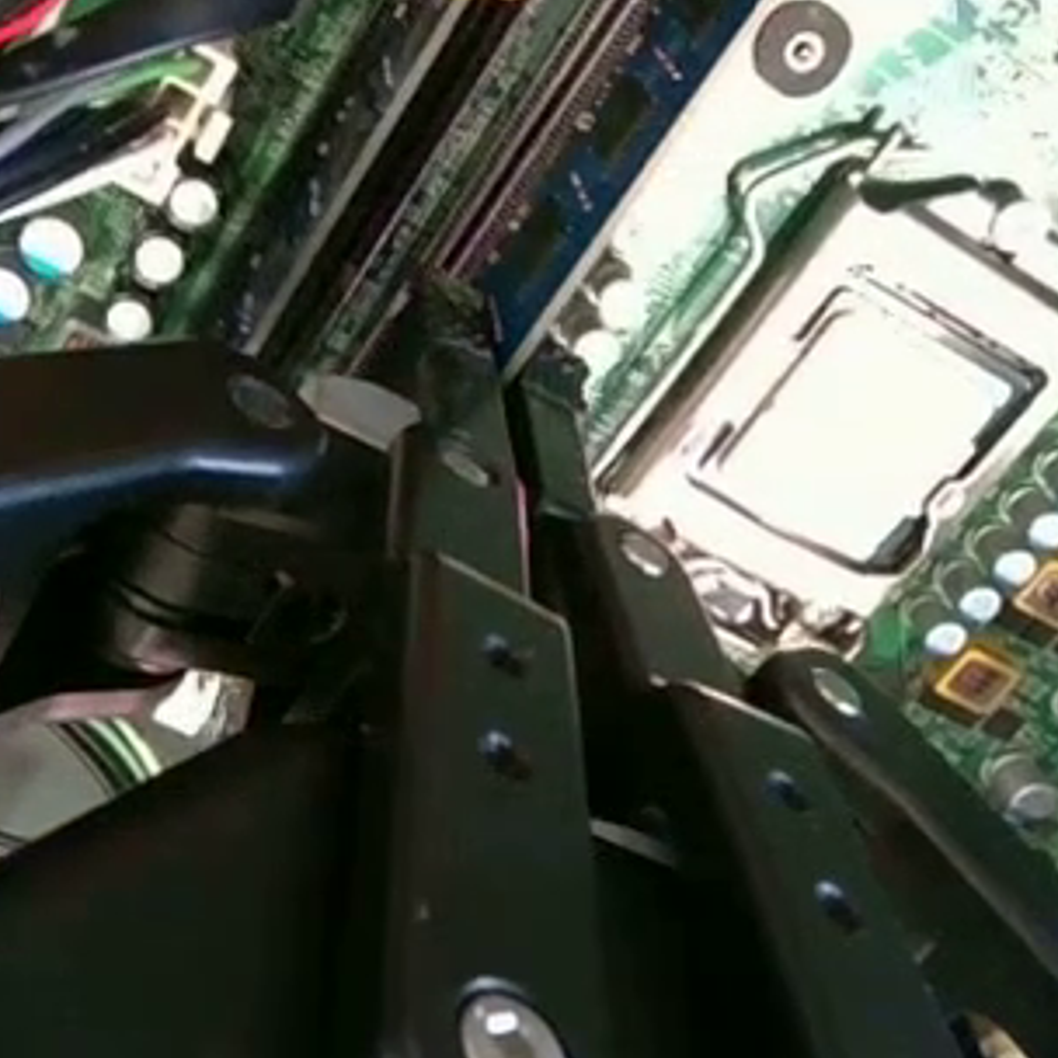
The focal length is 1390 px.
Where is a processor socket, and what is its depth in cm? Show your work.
Position in the image: (896, 367)
Endpoints: (729, 566), (983, 252)
Size in the image = sqrt((983 - 729)^2 + (566 - 252)^2) = 404 px
Real size: about 5.4 cm
Depth = focal length * real size / size in the image = 1390 * 5.4 / 404 = 18.6 cm
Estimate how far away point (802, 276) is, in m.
0.179
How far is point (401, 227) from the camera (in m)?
0.174
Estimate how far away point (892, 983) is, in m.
0.078
